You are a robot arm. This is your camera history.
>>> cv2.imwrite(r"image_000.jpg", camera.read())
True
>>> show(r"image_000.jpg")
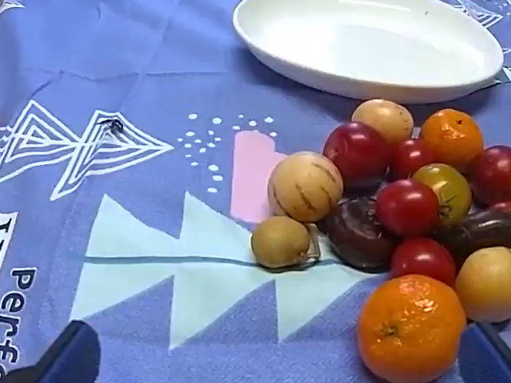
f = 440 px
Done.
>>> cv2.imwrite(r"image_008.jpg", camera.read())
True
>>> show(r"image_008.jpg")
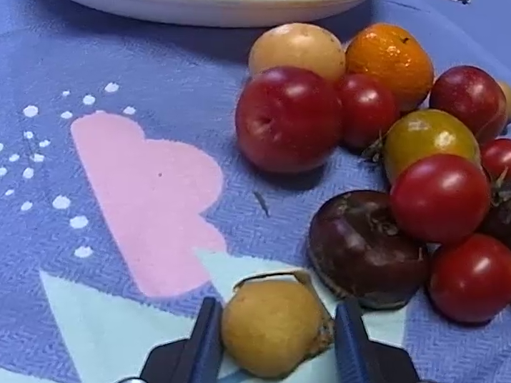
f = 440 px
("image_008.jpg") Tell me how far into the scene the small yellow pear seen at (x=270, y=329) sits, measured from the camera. 4 inches.
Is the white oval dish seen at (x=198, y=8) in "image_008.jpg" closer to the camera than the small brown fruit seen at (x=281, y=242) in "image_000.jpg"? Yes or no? Yes.
